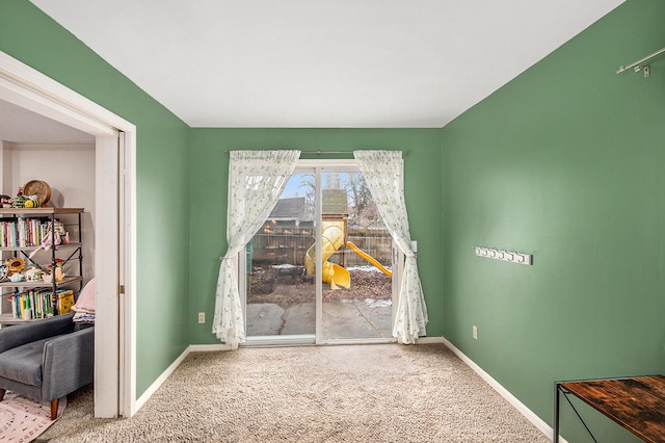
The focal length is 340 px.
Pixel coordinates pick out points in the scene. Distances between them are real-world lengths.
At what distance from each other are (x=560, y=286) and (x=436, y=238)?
1944 mm

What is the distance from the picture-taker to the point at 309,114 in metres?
3.57

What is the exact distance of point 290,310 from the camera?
4141 millimetres

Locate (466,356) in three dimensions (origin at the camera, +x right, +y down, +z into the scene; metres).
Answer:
(1.41, 1.42, 3.57)

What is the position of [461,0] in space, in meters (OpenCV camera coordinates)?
(0.66, -1.13, 1.72)

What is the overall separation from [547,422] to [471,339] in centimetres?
113

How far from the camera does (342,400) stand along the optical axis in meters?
2.85

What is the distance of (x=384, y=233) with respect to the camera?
4.20 m

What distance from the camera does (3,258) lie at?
4.21 meters

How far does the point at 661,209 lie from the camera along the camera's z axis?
63.0 inches

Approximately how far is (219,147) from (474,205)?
9.59 feet

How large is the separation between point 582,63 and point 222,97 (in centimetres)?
270

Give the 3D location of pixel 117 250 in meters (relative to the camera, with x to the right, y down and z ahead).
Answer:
(-1.67, 0.22, 2.63)

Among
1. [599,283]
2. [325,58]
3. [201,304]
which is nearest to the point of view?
[599,283]

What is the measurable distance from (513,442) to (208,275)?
10.8ft

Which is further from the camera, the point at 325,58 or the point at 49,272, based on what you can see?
the point at 49,272

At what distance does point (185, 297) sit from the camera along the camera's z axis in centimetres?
389

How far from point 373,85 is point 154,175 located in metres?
2.10

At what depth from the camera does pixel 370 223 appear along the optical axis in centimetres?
419

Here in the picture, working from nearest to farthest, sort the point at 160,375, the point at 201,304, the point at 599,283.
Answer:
the point at 599,283 → the point at 160,375 → the point at 201,304

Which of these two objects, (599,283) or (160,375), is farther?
(160,375)

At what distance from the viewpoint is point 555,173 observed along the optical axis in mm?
2275

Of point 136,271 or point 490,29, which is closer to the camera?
point 490,29
